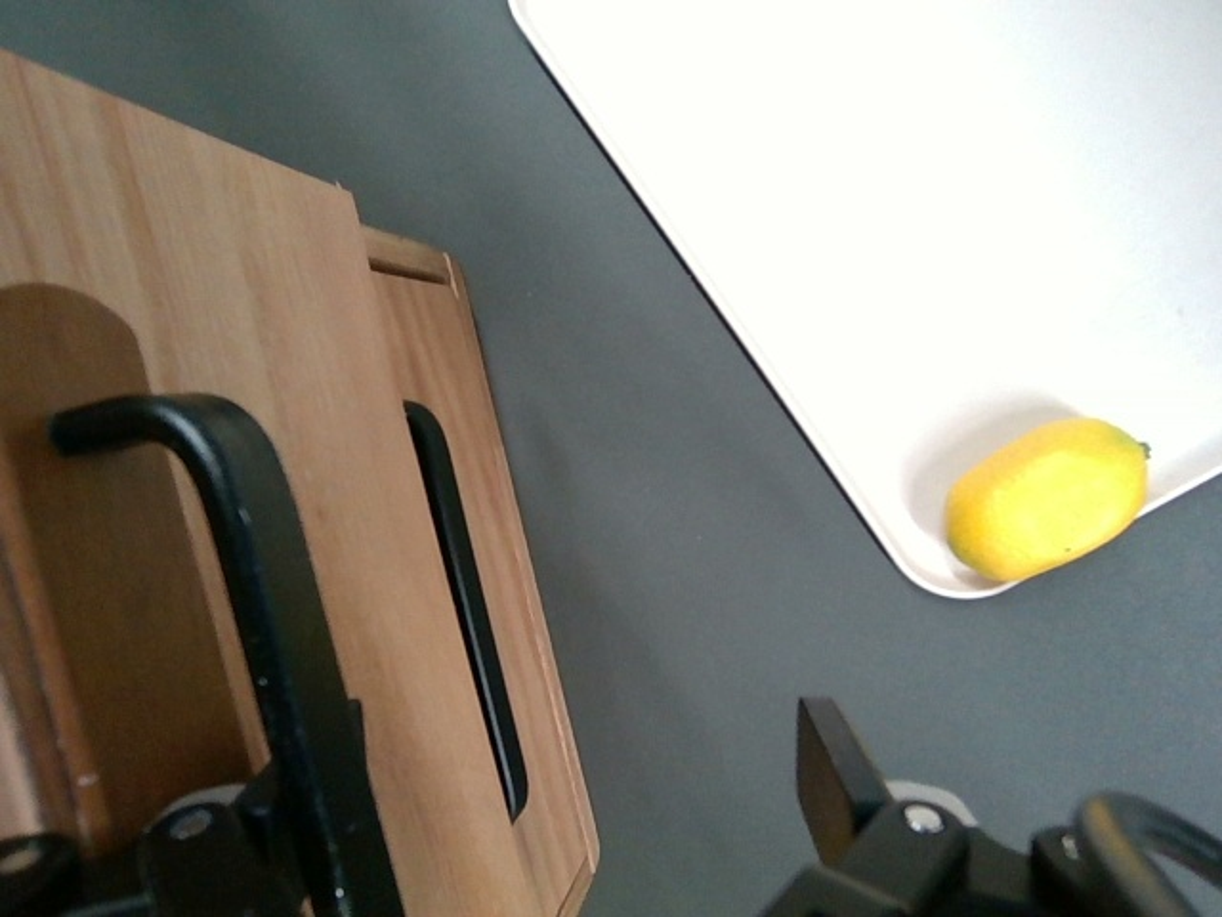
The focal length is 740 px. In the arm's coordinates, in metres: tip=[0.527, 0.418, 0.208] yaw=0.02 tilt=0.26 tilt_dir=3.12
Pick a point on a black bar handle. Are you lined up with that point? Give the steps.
Black bar handle: pixel (226, 453)
Spot straight below the gripper: (718, 511)
Offset right in the image ~ -0.033 m
Offset up in the image ~ 0.061 m
Image right, in the arm's axes = (cos(yaw), sin(yaw)) = (cos(0.02), sin(0.02)) = (1.000, 0.020)
Image up, in the arm's axes = (-sin(yaw), cos(yaw)) = (-0.020, 1.000)
Move = offset right * image right + offset up * image up = -0.033 * (1.000, 0.020) + 0.061 * (-0.020, 1.000) = (-0.034, 0.060) m
Target = tip + move = (0.527, 0.418) + (-0.034, 0.060) = (0.493, 0.478) m
Distance to move = sqrt((-0.034)**2 + 0.060**2) = 0.069 m
Lined up (within 0.02 m)? 0.069 >= 0.02, so no
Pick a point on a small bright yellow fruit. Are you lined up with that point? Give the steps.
Small bright yellow fruit: pixel (1058, 491)
Spot straight below the gripper: (718, 511)
Offset right in the image ~ 0.140 m
Offset up in the image ~ 0.022 m
Image right, in the arm's axes = (cos(yaw), sin(yaw)) = (cos(0.02), sin(0.02)) = (1.000, 0.020)
Image up, in the arm's axes = (-sin(yaw), cos(yaw)) = (-0.020, 1.000)
Move = offset right * image right + offset up * image up = 0.140 * (1.000, 0.020) + 0.022 * (-0.020, 1.000) = (0.140, 0.025) m
Target = tip + move = (0.527, 0.418) + (0.140, 0.025) = (0.667, 0.443) m
Distance to move = sqrt(0.140**2 + 0.025**2) = 0.142 m
Lined up (within 0.02 m)? 0.142 >= 0.02, so no
